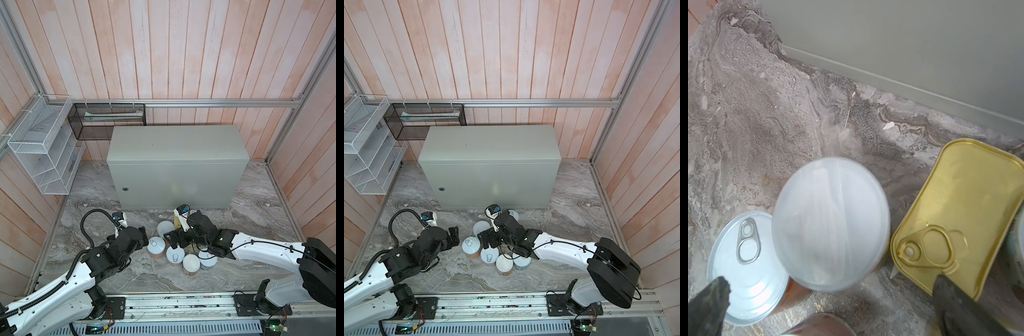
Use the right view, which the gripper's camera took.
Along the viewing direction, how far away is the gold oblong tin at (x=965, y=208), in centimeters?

15.0 cm

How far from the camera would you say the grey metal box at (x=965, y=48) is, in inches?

6.3 in

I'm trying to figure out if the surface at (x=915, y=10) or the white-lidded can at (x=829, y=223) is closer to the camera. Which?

the white-lidded can at (x=829, y=223)

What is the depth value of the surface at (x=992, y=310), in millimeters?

167 mm

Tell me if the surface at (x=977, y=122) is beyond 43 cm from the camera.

no

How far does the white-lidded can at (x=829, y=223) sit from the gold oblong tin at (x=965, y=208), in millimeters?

92 mm

